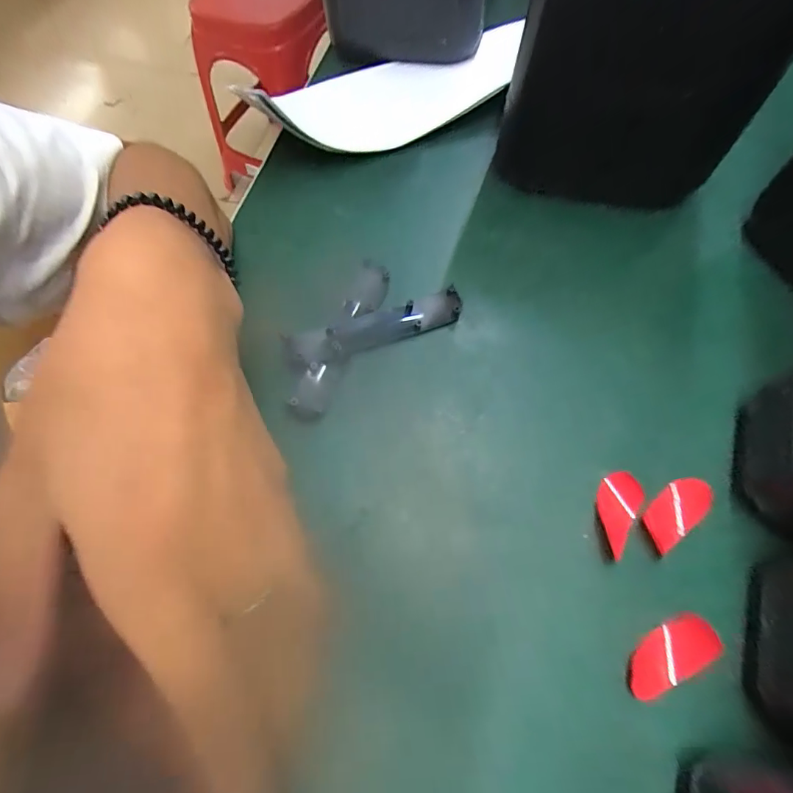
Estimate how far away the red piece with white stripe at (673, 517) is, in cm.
21.6
